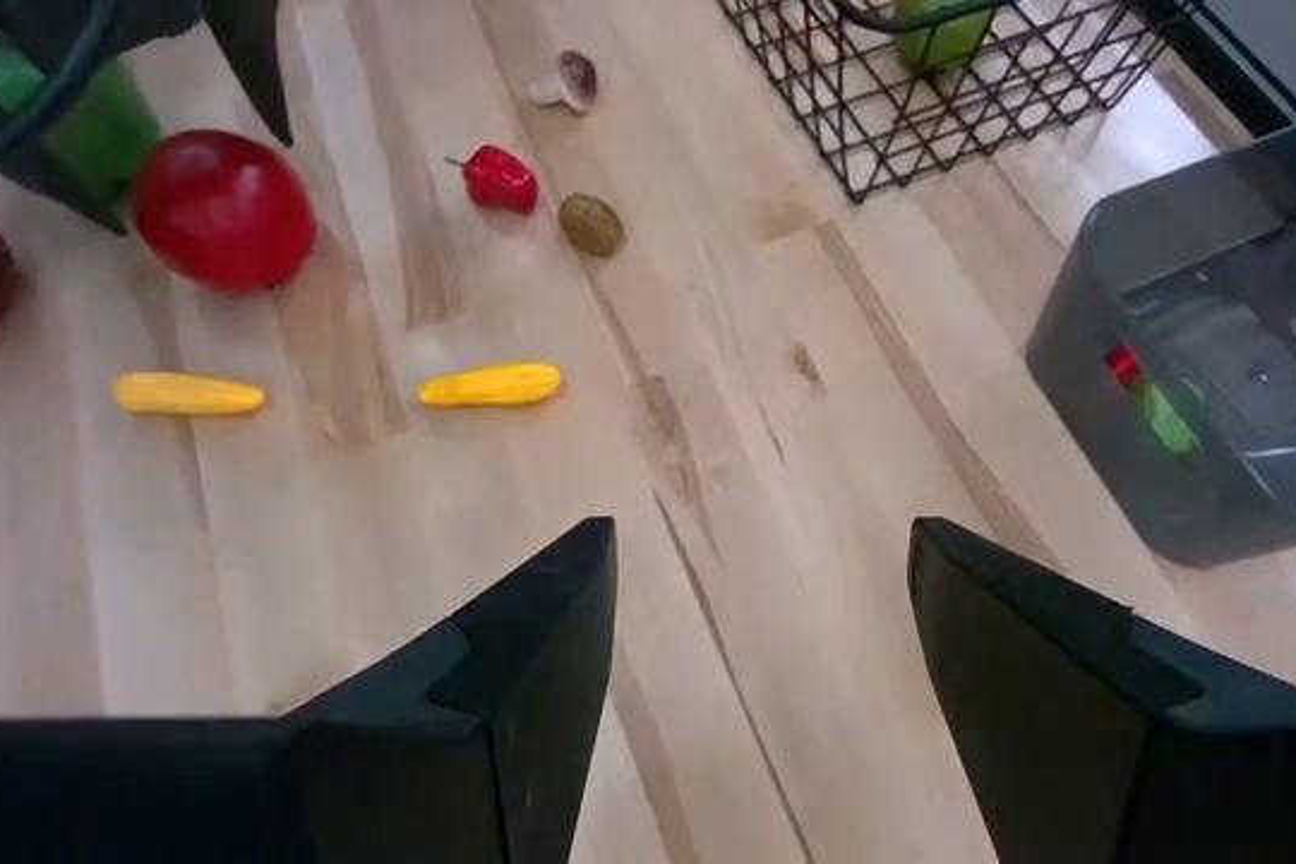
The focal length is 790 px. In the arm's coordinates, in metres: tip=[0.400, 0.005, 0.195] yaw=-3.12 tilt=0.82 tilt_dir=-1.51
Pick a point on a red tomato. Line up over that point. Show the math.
Red tomato: at (219, 200)
Going straight down, the gripper lands at: (760, 719)
Error right in the picture ≈ -0.222 m
Error up in the picture ≈ 0.197 m
Picture right, in the arm's axes = (cos(yaw), sin(yaw)) = (cos(-3.12), sin(-3.12)) = (-1.000, -0.022)
Picture up, in the arm's axes = (-sin(yaw), cos(yaw)) = (0.022, -1.000)
Move = error right × picture right + error up × picture up = -0.222 × (-1.000, -0.022) + 0.197 × (0.022, -1.000) = (0.226, -0.192) m
New position = tip + move = (0.400, 0.005) + (0.226, -0.192) = (0.626, -0.187) m
Distance to move = √(0.226² + (-0.192)²) = 0.297 m
Lined up before the move (within 0.02 m)? 0.297 ≥ 0.02, so no
